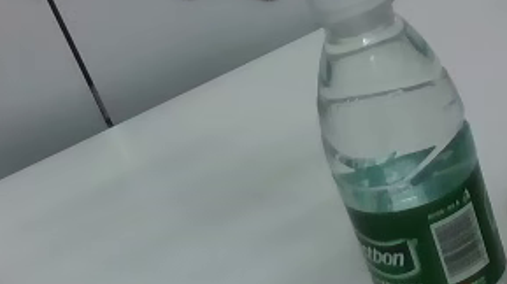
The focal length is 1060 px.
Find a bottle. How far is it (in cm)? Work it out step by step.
Location: (397, 141)
Edge pixels: (333, 174), (471, 132)
Span in pixels = √((471 - 333)² + (174 - 132)²) = 144 px
Physical span ≈ 5.7 cm
Depth = focal length × physical span / span in pixels = 1060 × 5.7 / 144 = 42.0 cm
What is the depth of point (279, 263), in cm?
58.2
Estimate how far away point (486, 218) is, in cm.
43.8
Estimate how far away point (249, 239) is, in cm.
61.7
